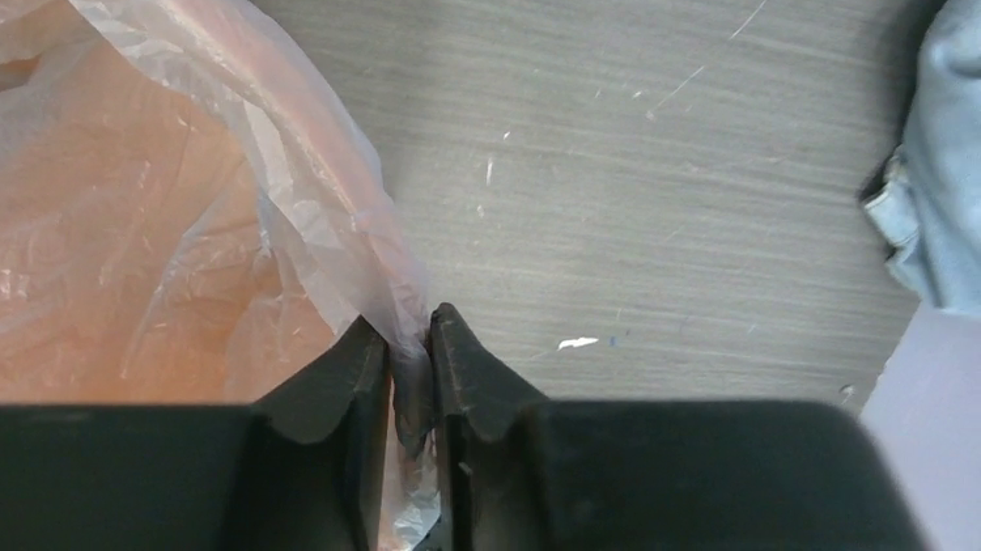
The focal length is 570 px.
Operator: remaining end effector advance to the bag located at column 139, row 240 (cm)? Return JSON.
Robot: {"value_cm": 12.7}
Operator: distance left right from fingers to the bag located at column 139, row 240 (cm)? Return JSON. Use signs: + is right.
Robot: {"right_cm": -15.7}
